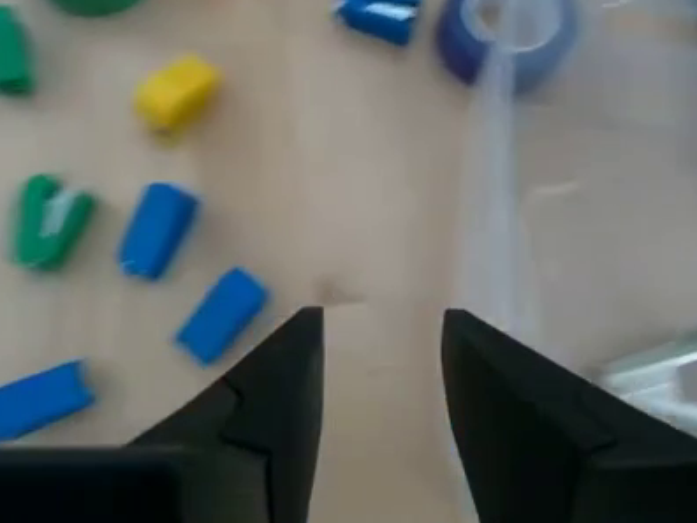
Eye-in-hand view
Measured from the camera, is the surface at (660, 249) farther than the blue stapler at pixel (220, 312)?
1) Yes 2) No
1) Yes

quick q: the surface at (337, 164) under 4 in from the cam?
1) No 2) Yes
1) No

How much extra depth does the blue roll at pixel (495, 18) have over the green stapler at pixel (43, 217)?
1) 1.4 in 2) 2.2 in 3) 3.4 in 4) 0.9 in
1) 1.4 in

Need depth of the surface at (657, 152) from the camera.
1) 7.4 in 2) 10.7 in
2) 10.7 in

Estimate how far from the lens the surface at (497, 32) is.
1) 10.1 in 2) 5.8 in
1) 10.1 in

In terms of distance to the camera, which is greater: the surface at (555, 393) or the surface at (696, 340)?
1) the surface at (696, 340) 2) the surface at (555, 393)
1) the surface at (696, 340)

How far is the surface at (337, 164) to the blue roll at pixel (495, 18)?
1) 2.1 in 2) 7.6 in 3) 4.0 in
3) 4.0 in

